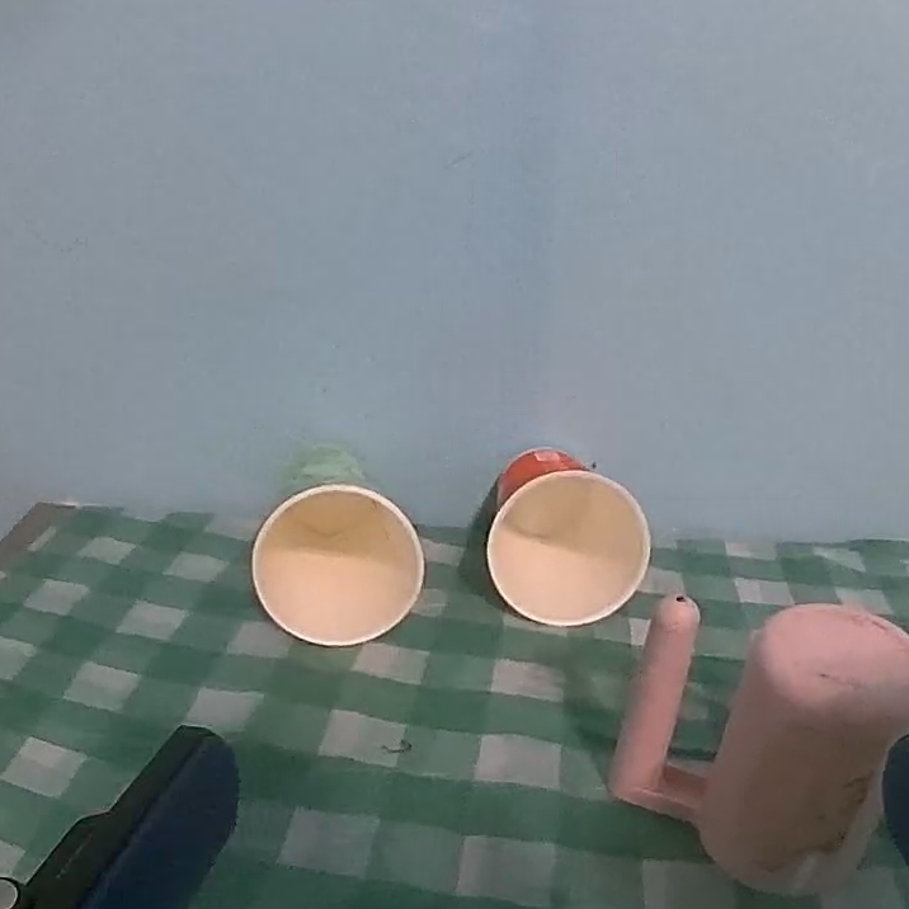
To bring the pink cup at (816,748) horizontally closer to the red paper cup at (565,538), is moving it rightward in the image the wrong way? Yes.
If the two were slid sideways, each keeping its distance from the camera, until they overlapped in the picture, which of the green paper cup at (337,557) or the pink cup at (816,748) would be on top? The pink cup.
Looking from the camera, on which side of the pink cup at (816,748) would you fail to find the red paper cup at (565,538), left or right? Right.
